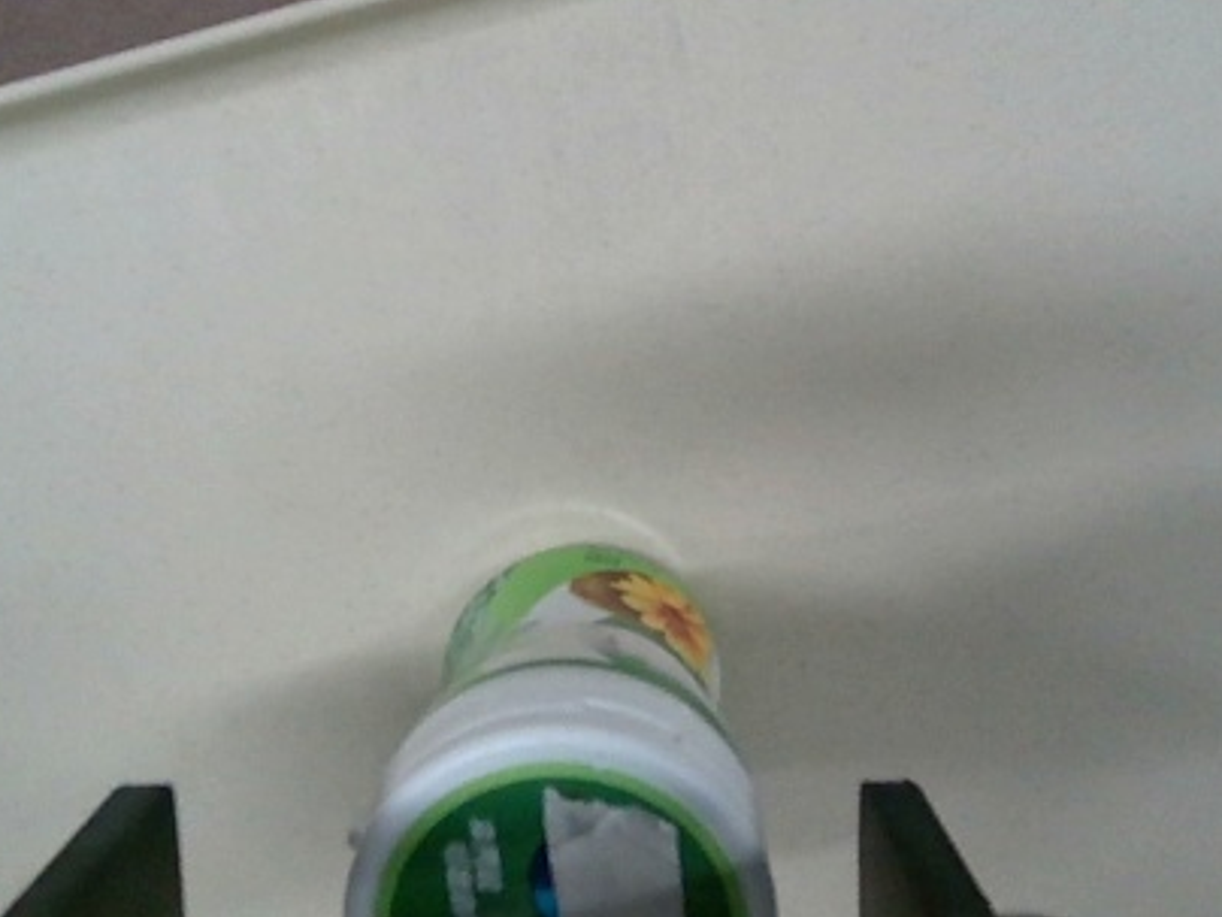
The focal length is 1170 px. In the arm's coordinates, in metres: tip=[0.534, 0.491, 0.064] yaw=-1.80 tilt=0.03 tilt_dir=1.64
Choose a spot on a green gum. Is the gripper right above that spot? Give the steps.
Green gum: pixel (570, 876)
Spot straight below the gripper: (524, 792)
Offset right in the image ≈ 0.007 m
Offset up in the image ≈ -0.004 m
Image right, in the arm's axes = (cos(yaw), sin(yaw)) = (cos(-1.80), sin(-1.80)) = (-0.227, -0.974)
Image up, in the arm's axes = (-sin(yaw), cos(yaw)) = (0.974, -0.227)
Move = offset right × image right + offset up × image up = 0.007 × (-0.227, -0.974) + (-0.004) × (0.974, -0.227) = (-0.005, -0.006) m
Goal = tip + move = (0.534, 0.491) + (-0.005, -0.006) = (0.529, 0.485) m
Distance to move = √((-0.005)² + (-0.006)²) = 0.008 m
Lined up (within 0.02 m)? 0.008 < 0.02, so yes
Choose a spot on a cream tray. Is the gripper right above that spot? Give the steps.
Cream tray: pixel (978, 270)
Spot straight below the gripper: (524, 792)
Offset right in the image ≈ 0.078 m
Offset up in the image ≈ 0.064 m
Image right, in the arm's axes = (cos(yaw), sin(yaw)) = (cos(-1.80), sin(-1.80)) = (-0.227, -0.974)
Image up, in the arm's axes = (-sin(yaw), cos(yaw)) = (0.974, -0.227)
Move = offset right × image right + offset up × image up = 0.078 × (-0.227, -0.974) + 0.064 × (0.974, -0.227) = (0.045, -0.090) m
Goal = tip + move = (0.534, 0.491) + (0.045, -0.090) = (0.579, 0.401) m
Distance to move = √(0.045² + (-0.090)²) = 0.101 m
Lined up (within 0.02 m)? 0.101 ≥ 0.02, so no
